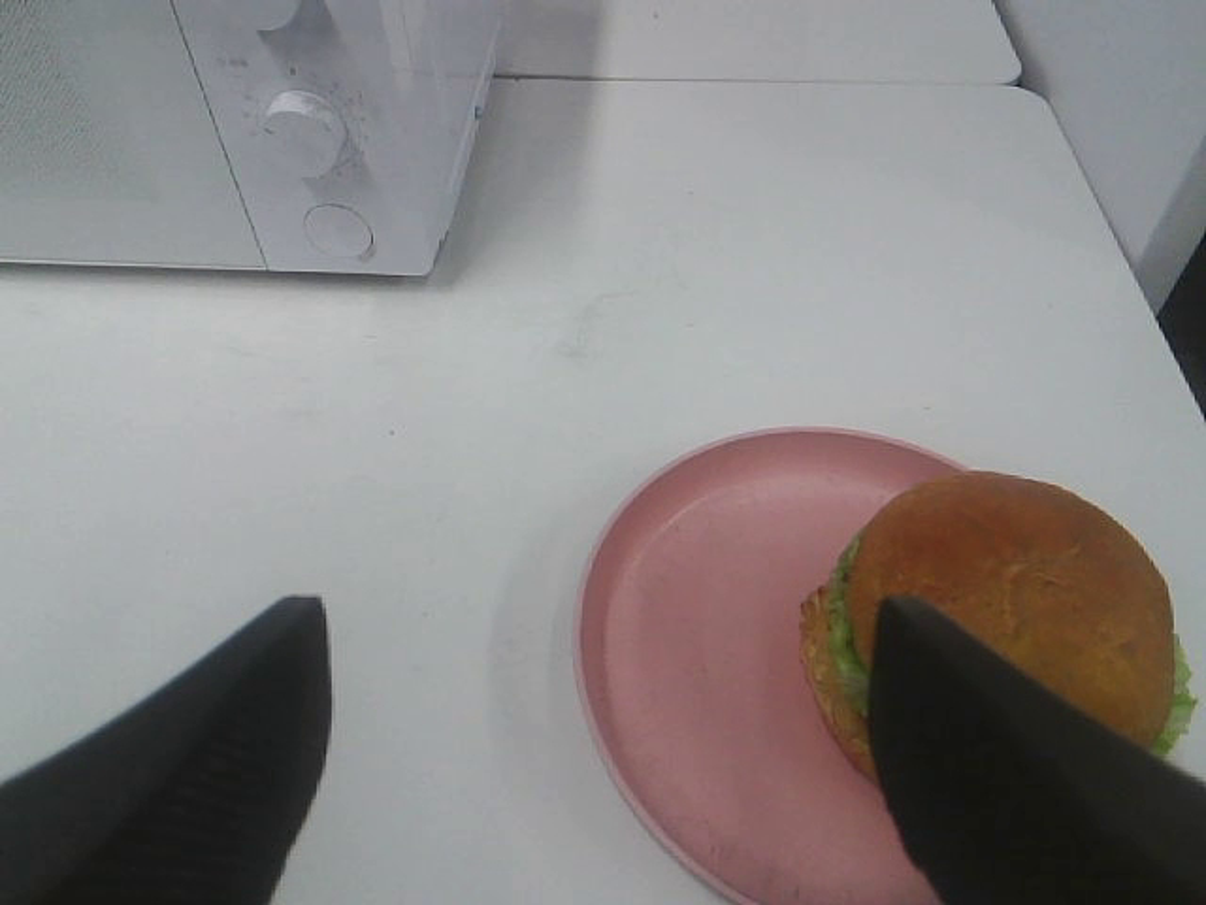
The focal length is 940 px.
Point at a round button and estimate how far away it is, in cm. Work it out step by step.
Pixel: (336, 230)
Edges: (306, 230), (370, 230)
Size in pixels = 370 - 306 = 64 px
Actual size ≈ 3.5 cm
Distance from the camera = focal length × actual size / size in pixels = 940 × 3.5 / 64 = 51.4 cm
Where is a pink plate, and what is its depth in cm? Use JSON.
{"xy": [722, 755], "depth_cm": 35.1}
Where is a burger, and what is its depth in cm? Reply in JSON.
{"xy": [1041, 575], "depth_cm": 27.6}
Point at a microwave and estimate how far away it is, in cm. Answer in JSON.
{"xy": [181, 132], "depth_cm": 46.6}
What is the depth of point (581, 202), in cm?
59.7
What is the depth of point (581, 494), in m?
0.440
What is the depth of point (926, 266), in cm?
54.9
